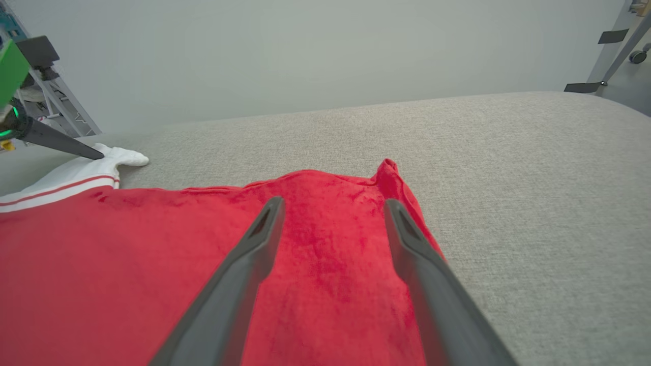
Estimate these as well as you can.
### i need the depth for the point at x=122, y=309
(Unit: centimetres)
It's 13.6 centimetres away.

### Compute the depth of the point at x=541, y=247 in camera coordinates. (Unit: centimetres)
13.9 centimetres, roughly.

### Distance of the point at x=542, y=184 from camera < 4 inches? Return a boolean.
false

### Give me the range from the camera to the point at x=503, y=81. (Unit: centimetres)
About 42.7 centimetres.

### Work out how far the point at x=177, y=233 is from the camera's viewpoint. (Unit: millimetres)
It's about 172 millimetres away.

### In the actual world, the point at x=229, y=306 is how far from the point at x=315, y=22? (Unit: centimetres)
Around 45.5 centimetres.

